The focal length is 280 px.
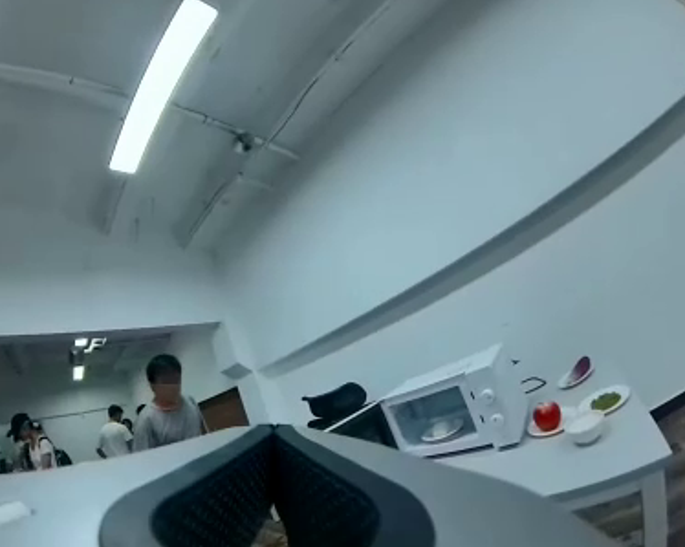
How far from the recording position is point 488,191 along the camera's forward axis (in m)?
1.637

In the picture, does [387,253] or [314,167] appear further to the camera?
[314,167]

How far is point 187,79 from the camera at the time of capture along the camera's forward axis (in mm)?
1604

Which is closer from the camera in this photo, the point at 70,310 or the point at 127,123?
the point at 127,123

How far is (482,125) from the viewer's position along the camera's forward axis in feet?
5.393

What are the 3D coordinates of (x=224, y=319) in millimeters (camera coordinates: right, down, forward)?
(-1338, 521, 2931)

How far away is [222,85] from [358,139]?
1.146m

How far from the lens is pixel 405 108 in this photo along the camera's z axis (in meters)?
1.940

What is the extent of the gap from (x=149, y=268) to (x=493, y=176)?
122.39 inches

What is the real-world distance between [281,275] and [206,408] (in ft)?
8.654

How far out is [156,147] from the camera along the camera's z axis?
186.4 centimetres

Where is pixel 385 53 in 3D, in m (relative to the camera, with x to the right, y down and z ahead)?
(0.413, -1.771, 1.976)

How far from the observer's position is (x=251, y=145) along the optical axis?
6.376 feet

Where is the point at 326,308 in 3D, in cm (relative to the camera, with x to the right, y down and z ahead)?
(-12.6, 29.0, 230.4)

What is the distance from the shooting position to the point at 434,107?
1.818 m

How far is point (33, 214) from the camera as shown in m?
1.630

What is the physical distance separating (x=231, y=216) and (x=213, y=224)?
0.228m

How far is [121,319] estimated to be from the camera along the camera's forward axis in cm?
200.1

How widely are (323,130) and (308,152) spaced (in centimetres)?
23.9

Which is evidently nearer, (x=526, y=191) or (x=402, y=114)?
(x=526, y=191)

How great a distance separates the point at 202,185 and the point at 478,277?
102.26 inches
